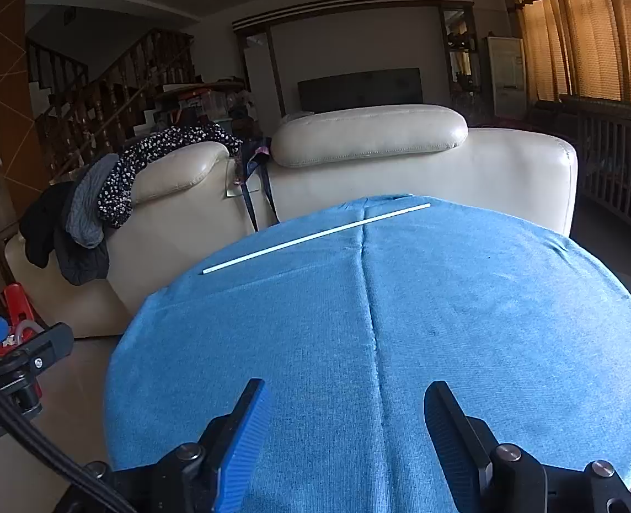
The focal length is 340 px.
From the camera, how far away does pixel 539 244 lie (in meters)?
0.56

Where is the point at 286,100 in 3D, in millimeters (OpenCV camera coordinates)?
(-444, -2245, 4493)

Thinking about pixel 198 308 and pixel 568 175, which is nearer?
pixel 198 308

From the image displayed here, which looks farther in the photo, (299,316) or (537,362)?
(299,316)

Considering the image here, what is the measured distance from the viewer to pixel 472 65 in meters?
3.82

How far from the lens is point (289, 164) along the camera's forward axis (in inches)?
35.24

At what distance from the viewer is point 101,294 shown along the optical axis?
133.3 centimetres

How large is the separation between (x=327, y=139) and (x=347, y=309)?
0.52 m

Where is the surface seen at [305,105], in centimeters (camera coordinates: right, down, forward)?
(-17.5, -213.5, 446.5)

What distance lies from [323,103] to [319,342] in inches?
180.62

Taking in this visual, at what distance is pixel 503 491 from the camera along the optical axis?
0.181 ft

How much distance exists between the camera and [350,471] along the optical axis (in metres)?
0.26

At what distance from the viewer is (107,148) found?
104.63 inches

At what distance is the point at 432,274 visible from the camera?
53.3 centimetres

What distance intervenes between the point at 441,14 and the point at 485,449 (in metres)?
5.24

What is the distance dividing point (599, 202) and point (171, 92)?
4.22 meters

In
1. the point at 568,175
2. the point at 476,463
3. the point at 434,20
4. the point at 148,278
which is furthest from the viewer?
the point at 434,20

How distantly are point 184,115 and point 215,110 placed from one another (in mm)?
518

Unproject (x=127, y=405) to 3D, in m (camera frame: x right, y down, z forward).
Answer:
(-0.260, 0.190, 0.375)

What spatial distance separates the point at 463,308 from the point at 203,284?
47.9 centimetres

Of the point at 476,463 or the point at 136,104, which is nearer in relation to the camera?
the point at 476,463

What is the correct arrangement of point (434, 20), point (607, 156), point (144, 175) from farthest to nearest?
1. point (434, 20)
2. point (607, 156)
3. point (144, 175)

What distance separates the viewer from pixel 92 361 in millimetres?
1481
